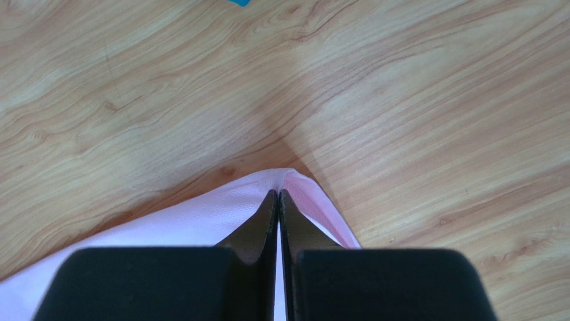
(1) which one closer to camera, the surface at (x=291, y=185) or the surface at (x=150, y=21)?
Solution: the surface at (x=150, y=21)
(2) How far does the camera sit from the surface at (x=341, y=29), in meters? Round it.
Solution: 0.16 metres
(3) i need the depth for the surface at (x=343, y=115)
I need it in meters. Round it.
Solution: 0.18 metres
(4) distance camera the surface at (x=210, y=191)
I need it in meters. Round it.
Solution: 0.20 metres
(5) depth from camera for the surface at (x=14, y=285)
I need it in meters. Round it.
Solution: 0.23 metres
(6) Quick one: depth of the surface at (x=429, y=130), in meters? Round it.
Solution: 0.18 metres
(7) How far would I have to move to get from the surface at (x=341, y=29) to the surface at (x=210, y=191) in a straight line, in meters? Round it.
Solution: 0.13 metres
